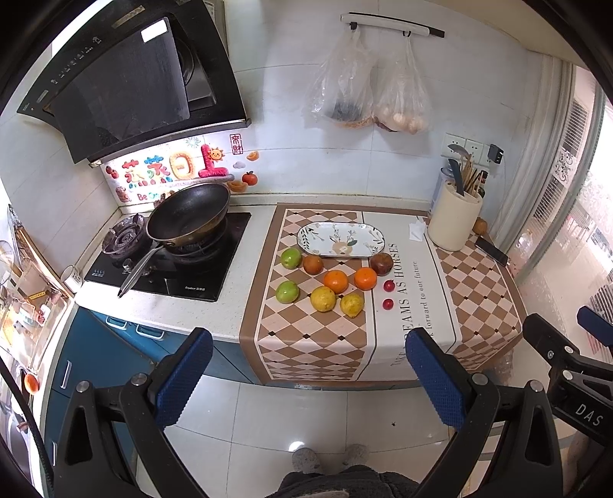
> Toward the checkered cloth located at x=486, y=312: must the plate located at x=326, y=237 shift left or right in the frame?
Right
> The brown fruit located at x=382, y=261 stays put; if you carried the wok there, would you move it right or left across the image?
Right
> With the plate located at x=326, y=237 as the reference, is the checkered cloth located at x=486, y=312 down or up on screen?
Down
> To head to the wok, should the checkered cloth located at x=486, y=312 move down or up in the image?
Up
